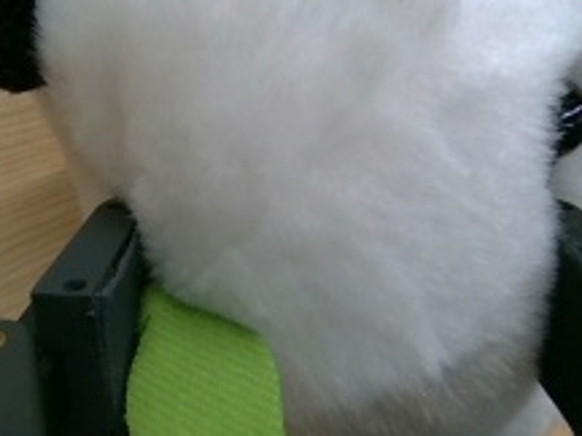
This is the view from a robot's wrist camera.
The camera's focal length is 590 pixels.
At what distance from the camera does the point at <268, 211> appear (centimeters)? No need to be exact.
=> 9 cm
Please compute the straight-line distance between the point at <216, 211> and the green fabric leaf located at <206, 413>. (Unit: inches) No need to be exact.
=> 1 in
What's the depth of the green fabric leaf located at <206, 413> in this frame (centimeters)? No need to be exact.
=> 8 cm
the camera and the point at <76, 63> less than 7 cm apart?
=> no
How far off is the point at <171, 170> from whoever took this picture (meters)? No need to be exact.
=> 0.09 m
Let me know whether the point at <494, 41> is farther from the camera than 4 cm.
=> yes
